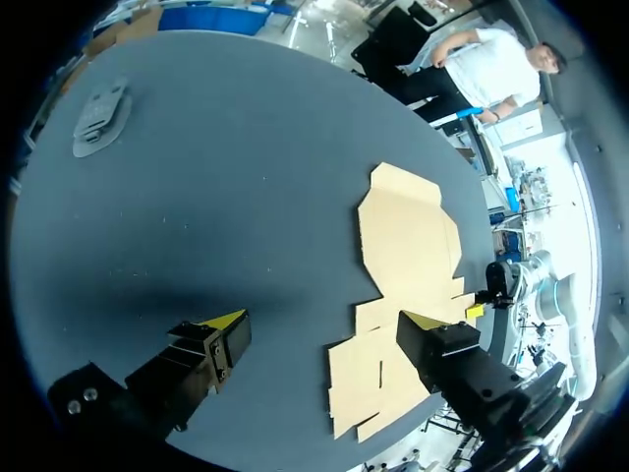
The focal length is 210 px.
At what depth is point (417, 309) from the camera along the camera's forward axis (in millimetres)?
278

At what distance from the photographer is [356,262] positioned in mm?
230

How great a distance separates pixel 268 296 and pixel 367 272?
117 mm

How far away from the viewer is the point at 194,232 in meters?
0.150

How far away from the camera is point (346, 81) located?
28.8 cm

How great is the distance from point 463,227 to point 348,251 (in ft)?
1.212

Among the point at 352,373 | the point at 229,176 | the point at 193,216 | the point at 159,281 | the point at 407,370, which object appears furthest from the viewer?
the point at 407,370

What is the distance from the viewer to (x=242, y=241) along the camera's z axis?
0.171 metres

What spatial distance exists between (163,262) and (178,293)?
0.029 meters

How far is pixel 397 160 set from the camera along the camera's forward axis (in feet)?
1.012

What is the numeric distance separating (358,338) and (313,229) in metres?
0.132

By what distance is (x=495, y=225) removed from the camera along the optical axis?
2824 mm

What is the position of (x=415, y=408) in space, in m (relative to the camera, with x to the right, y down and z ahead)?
(0.168, 0.303, 0.259)

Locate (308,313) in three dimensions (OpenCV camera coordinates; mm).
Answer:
(-14, 68, 192)

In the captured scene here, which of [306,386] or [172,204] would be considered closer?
[172,204]

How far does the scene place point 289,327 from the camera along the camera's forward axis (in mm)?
180

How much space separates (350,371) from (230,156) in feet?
0.859

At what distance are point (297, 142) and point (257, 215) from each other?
0.331 ft

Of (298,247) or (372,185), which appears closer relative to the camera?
(298,247)

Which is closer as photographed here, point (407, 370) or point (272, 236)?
point (272, 236)

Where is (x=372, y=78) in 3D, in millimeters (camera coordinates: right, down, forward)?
(349, -1153, 1082)

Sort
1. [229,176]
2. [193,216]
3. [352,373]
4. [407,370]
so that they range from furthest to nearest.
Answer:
[407,370] > [352,373] > [229,176] > [193,216]

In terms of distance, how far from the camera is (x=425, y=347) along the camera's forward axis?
0.075 m
